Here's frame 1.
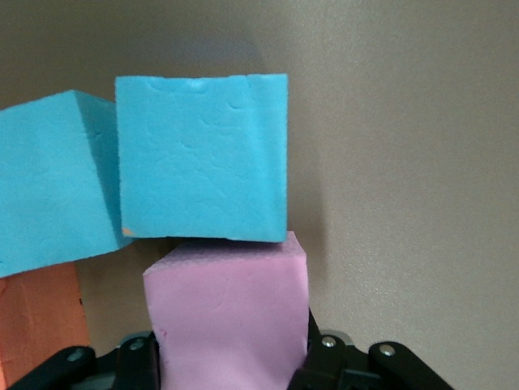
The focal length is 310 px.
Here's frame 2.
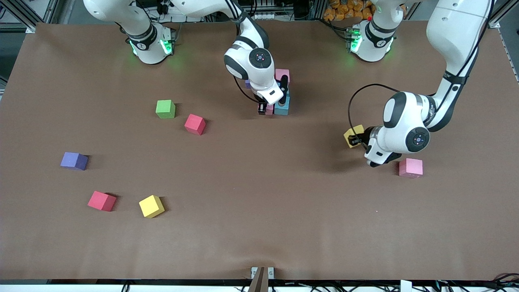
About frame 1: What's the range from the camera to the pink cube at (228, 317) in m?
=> 0.113 meters
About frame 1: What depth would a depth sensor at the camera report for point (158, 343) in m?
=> 0.118 meters
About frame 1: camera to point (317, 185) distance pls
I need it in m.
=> 0.168 meters
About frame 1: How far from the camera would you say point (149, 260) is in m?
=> 0.179 meters
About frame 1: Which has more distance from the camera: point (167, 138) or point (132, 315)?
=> Point (132, 315)
